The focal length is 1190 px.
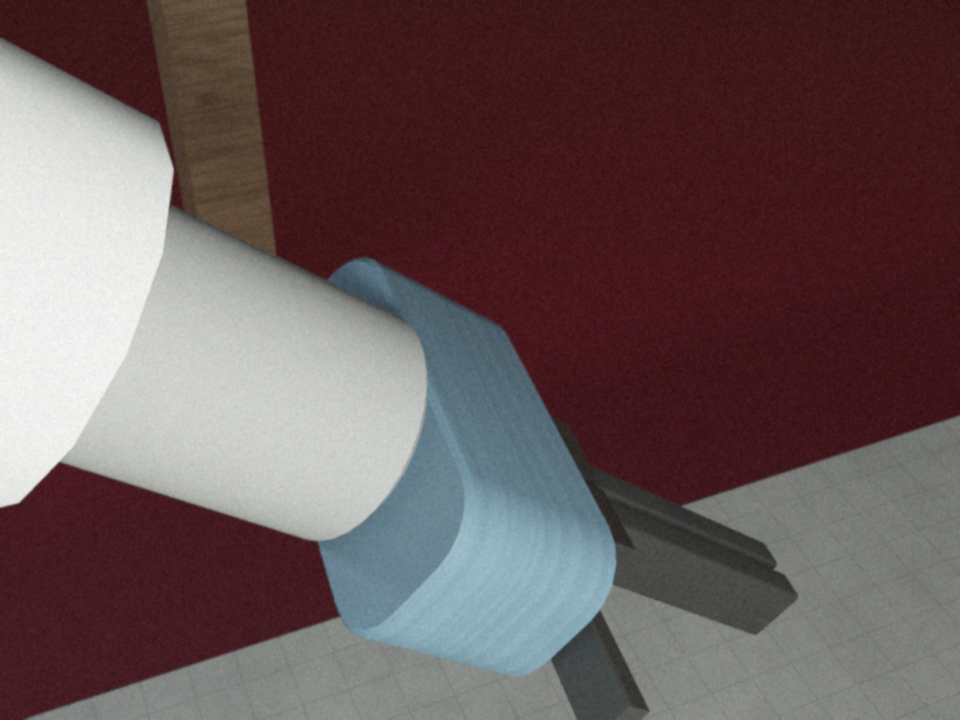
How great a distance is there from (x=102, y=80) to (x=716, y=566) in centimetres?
304.1

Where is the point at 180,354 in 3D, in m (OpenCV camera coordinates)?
(-0.050, -0.001, 0.200)

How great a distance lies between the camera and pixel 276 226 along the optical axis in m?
2.577

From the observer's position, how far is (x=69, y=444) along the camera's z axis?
0.184 metres

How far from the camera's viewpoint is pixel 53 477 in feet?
6.581

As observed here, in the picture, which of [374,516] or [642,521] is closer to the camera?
[374,516]

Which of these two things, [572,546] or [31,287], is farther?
[572,546]

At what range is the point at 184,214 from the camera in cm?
21.5

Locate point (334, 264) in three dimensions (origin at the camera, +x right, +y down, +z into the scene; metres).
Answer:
(-0.302, -0.198, 2.474)

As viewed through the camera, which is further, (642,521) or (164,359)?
(642,521)

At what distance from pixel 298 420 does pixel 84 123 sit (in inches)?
2.52

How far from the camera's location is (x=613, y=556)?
245mm

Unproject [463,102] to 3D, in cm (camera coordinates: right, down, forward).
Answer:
(-4.2, -64.9, 300.3)

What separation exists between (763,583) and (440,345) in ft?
0.413

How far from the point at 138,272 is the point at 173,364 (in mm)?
22

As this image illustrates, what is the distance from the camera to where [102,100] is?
0.646 feet

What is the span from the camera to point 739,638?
0.732 meters

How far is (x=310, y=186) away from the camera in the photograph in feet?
8.855

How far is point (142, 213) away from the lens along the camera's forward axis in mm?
186

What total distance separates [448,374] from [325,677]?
0.498 m

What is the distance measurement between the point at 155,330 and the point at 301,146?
106.57 inches

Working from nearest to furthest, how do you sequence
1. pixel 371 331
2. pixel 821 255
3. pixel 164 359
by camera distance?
pixel 164 359 → pixel 371 331 → pixel 821 255

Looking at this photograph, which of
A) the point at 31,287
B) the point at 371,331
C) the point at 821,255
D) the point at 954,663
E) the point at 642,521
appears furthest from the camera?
the point at 821,255
